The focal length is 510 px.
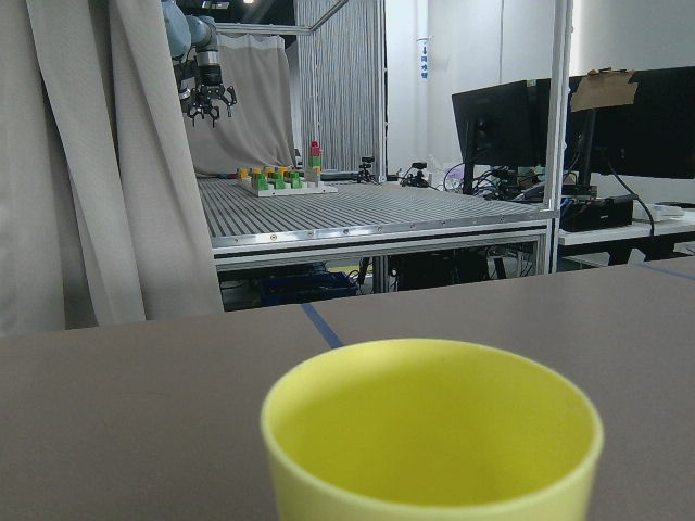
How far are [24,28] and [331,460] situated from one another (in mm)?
948

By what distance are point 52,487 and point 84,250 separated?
29.36 inches

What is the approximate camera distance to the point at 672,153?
1486mm

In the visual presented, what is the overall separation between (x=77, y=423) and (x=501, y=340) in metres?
0.287

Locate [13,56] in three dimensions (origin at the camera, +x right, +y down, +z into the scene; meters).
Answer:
(-0.542, -0.335, 0.813)

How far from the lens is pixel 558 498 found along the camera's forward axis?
0.090 metres

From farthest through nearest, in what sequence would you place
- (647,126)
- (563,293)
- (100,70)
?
(647,126)
(100,70)
(563,293)

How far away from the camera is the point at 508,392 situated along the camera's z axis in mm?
142

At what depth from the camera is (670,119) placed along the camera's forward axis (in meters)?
1.462

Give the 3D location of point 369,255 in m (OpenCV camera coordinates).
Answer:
(0.049, -0.018, 1.139)

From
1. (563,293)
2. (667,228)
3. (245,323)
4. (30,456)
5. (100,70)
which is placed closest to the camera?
(30,456)

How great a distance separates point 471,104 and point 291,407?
219.8cm

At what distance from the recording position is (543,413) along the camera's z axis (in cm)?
13.1

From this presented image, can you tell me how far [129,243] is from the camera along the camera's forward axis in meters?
0.897

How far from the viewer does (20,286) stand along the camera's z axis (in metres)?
0.854

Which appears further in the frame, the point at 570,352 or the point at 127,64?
the point at 127,64

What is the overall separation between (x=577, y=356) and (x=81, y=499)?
1.009 feet

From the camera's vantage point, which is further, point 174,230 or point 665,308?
point 174,230

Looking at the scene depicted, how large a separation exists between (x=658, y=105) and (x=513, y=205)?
56.1cm

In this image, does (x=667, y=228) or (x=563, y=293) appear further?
(x=667, y=228)

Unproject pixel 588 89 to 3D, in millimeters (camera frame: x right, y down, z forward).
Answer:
(771, -559, 1620)

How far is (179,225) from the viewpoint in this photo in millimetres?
936

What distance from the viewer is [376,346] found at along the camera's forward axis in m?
0.156
